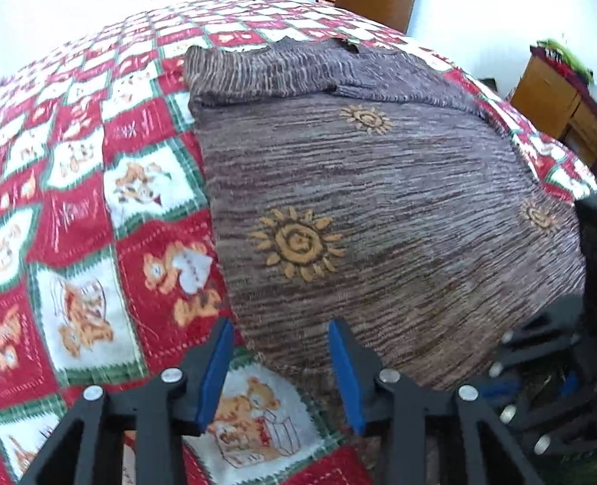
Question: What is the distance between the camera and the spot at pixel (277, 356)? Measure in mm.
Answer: The depth is 144 mm.

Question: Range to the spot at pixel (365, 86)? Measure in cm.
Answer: Around 30.1 cm.

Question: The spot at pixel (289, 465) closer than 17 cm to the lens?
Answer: yes

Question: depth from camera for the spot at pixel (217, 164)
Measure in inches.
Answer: 7.9 in from the camera.

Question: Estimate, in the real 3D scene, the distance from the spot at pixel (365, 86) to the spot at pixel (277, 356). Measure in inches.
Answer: Around 12.7 in.

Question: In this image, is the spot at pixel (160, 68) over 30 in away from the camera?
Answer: no

